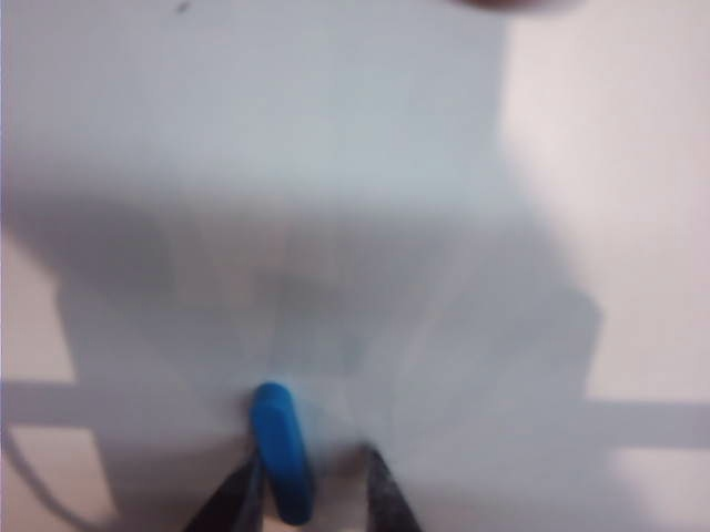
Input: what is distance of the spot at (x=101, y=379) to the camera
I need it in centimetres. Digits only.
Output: 9.5
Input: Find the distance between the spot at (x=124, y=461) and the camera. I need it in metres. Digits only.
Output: 0.104
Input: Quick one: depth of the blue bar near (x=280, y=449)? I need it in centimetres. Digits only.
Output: 9.0
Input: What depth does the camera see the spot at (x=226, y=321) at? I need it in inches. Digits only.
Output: 3.5
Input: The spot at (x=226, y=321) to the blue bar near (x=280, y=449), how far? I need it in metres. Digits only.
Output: 0.025
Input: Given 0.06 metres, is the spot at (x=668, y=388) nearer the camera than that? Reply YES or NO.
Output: NO
